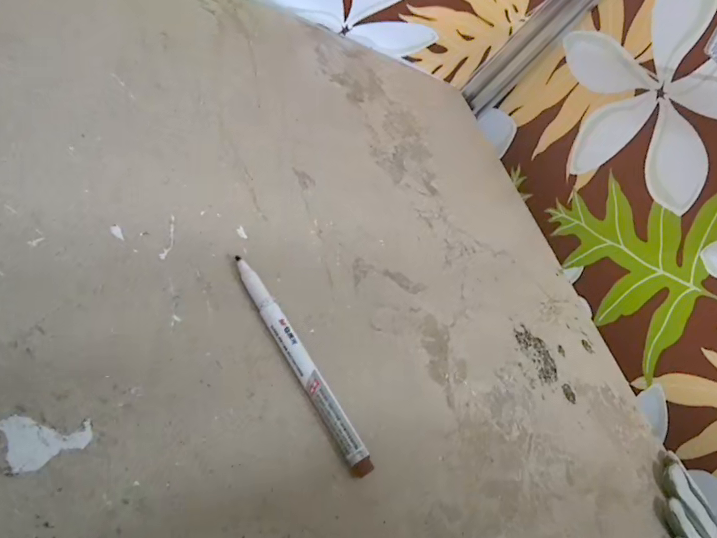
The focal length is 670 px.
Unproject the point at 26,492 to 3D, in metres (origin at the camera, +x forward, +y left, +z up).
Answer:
(0.277, 0.109, -0.074)

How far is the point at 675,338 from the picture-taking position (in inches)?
27.48

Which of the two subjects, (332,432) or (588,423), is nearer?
(332,432)

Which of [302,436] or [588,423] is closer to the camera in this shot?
[302,436]

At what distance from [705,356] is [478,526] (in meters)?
0.415

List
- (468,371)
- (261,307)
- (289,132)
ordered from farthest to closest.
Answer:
(289,132), (468,371), (261,307)

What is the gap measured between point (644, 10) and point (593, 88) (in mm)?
102

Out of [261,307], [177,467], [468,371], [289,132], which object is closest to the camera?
[177,467]

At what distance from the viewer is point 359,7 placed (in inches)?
27.68

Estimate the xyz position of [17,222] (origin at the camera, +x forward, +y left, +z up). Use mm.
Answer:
(342, 135, 17)

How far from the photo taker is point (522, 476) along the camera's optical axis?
17.89 inches

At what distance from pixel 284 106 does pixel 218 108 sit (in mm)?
66

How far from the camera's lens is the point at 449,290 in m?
0.537

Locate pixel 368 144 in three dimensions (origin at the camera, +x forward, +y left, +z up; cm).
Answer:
(58.3, -1.5, 9.6)

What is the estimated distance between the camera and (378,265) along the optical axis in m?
0.493

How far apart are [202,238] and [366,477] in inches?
5.87

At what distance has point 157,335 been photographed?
34.8 cm

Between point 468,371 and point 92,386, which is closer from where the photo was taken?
point 92,386

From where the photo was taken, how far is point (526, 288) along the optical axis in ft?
2.064

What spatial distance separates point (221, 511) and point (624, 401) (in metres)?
0.450

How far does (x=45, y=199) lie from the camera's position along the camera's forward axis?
14.07 inches

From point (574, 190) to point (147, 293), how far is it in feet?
1.891

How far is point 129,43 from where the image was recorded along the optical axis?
0.462 metres
